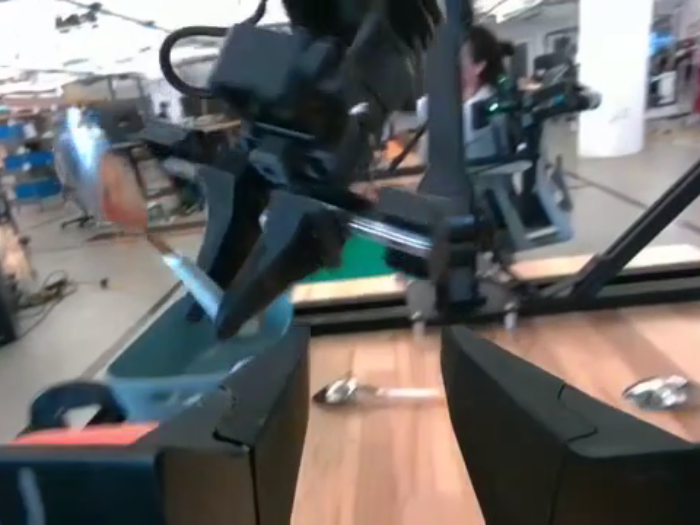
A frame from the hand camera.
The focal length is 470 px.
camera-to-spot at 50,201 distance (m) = 4.910
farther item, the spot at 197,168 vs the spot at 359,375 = spot at 359,375
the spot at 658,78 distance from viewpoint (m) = 4.697
